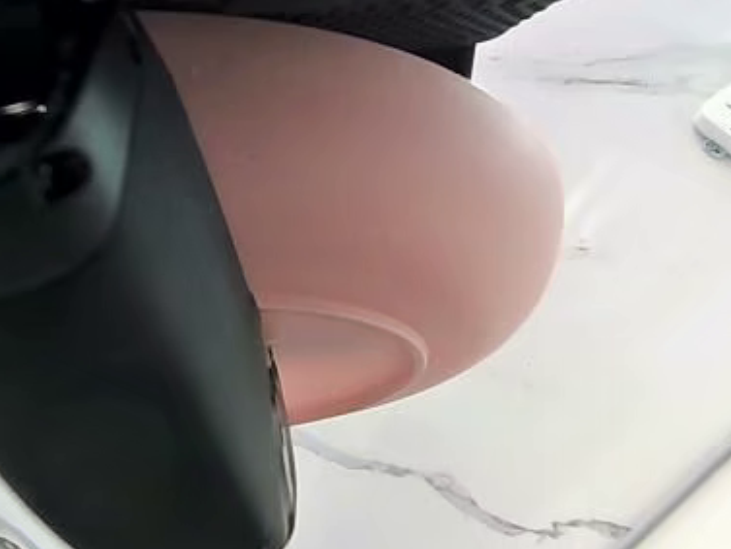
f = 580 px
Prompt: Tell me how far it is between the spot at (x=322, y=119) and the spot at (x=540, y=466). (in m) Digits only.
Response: 0.514

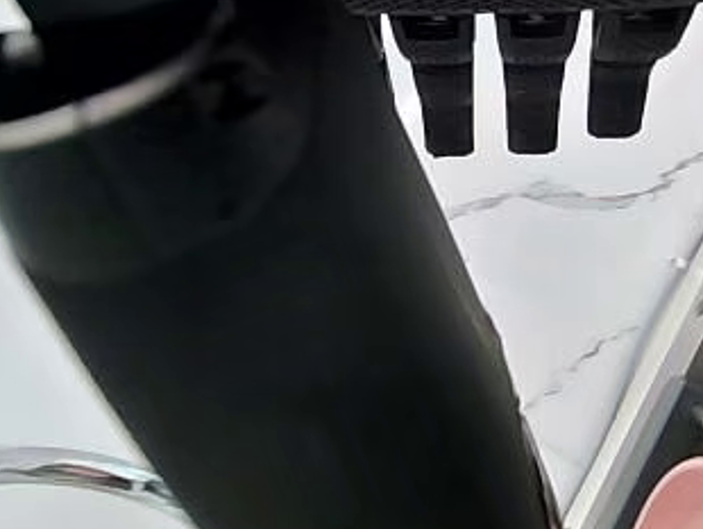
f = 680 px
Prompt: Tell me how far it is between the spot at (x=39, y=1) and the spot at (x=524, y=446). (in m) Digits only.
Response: 0.065

